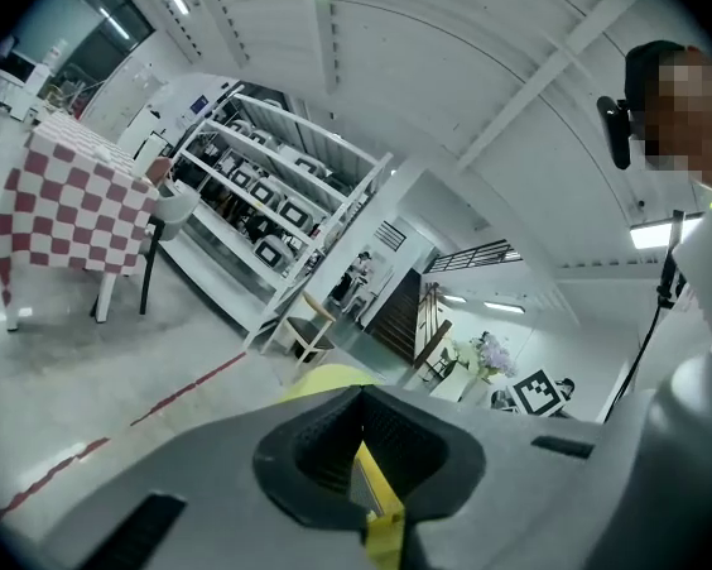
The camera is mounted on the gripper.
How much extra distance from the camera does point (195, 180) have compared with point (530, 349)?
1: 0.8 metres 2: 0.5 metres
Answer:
1
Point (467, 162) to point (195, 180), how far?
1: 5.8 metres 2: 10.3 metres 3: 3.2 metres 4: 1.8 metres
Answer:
1
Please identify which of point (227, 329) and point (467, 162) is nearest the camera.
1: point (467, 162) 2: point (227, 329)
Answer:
2
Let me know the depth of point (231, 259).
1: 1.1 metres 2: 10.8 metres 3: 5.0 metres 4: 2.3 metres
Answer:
4
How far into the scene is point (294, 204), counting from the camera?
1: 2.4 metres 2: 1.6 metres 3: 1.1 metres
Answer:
2
